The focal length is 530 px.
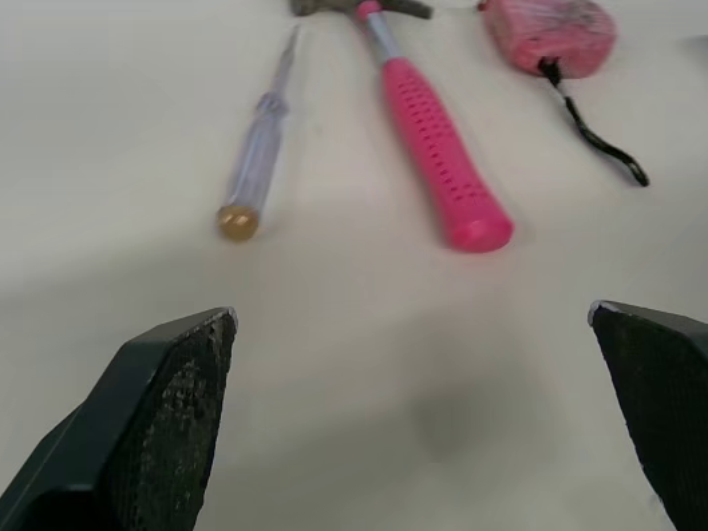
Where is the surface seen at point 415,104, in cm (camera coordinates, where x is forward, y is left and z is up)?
(19.9, -2.4, 6.1)

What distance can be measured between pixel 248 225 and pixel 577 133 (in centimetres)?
14.3

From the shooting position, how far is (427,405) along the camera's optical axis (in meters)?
0.14

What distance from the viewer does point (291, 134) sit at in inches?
7.95

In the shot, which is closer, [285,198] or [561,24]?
[285,198]

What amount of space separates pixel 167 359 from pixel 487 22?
254 millimetres

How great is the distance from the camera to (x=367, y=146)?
202 millimetres

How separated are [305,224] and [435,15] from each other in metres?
0.16

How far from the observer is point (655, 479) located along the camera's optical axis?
0.08 metres

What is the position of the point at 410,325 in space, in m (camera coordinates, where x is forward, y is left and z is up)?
(0.156, -0.017, -0.018)

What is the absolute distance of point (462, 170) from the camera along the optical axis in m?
0.18

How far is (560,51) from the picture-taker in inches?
9.46

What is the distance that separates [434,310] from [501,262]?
0.03 meters

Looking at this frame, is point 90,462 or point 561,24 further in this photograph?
point 561,24

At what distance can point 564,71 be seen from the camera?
0.24 meters

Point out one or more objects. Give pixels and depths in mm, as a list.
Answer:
- hammer (426, 137): 190 mm

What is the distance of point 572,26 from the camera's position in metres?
0.25

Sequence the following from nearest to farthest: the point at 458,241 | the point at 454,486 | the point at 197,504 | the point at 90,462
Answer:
the point at 90,462 < the point at 197,504 < the point at 454,486 < the point at 458,241
